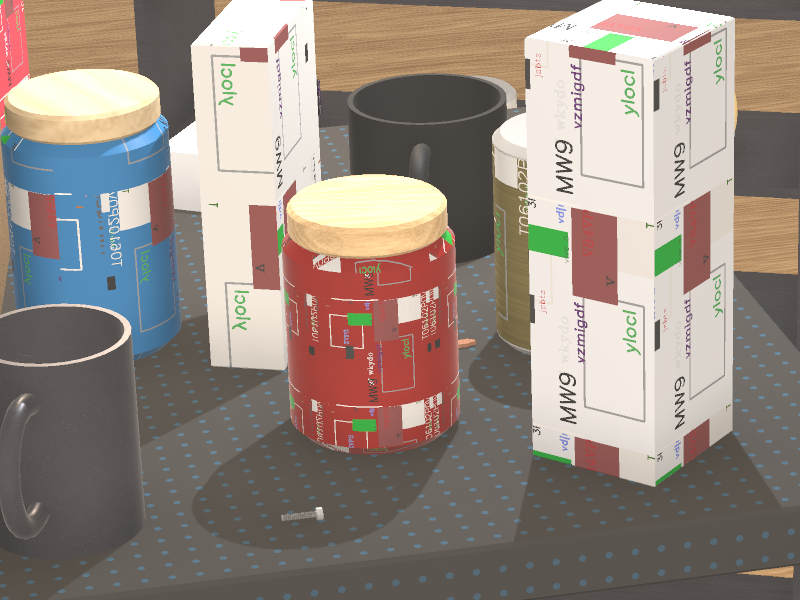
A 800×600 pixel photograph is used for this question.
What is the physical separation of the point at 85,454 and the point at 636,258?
0.256 metres

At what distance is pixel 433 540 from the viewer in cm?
135.6

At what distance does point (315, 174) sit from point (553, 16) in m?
2.995

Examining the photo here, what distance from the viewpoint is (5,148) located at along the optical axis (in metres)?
1.521

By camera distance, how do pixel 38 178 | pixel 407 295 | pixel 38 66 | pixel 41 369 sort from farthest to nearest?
pixel 38 66, pixel 38 178, pixel 407 295, pixel 41 369

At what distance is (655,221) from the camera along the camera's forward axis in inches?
53.09

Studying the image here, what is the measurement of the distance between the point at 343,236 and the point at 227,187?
0.402ft

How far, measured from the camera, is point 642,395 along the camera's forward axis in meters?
1.383

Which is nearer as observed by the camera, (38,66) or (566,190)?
(566,190)

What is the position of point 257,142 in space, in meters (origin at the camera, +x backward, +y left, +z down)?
(-1.489, 0.069, -0.076)

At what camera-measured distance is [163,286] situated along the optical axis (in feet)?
5.072

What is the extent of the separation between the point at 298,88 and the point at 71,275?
0.477 feet

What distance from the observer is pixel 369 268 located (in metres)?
1.400

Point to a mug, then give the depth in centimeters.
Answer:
(68, 432), 133.0 centimeters

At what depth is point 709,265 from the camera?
1398 millimetres

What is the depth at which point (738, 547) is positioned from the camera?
137.5 cm

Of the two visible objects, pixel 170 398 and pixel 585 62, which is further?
pixel 170 398

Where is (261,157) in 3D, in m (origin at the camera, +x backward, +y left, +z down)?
(-1.491, 0.067, -0.069)
